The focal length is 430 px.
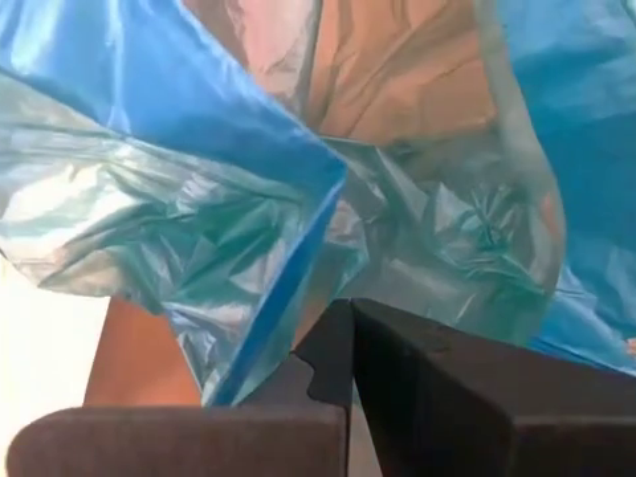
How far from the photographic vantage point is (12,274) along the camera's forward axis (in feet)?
1.220

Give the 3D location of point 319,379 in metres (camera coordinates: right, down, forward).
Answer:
(0.000, 0.022, 0.066)

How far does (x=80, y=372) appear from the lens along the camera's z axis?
13.87 inches

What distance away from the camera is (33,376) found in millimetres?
359

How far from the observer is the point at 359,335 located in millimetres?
82

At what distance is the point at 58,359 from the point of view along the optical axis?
357 millimetres

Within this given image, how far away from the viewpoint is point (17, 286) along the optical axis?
0.370 meters

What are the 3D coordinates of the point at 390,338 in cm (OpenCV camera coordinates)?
(1.3, 1.9, 8.0)

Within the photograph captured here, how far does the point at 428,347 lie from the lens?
0.068 metres

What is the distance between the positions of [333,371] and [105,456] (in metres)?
0.039

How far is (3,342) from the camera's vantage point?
366mm

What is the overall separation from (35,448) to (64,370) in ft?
1.258

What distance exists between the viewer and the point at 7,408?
1.179 feet

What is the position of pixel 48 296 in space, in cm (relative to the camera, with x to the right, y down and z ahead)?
(-23.6, 5.0, 36.5)
